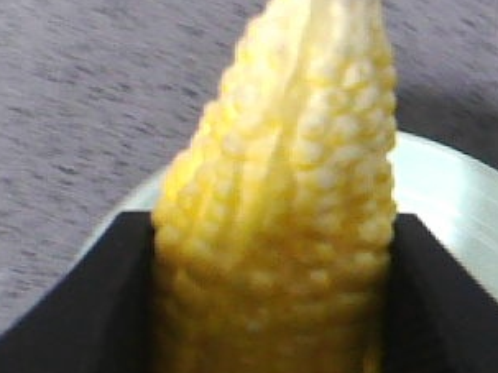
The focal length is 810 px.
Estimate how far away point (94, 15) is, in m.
0.30
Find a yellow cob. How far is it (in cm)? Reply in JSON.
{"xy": [276, 209], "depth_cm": 10.3}
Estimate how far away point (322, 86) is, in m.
0.10
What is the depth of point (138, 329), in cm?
10.4
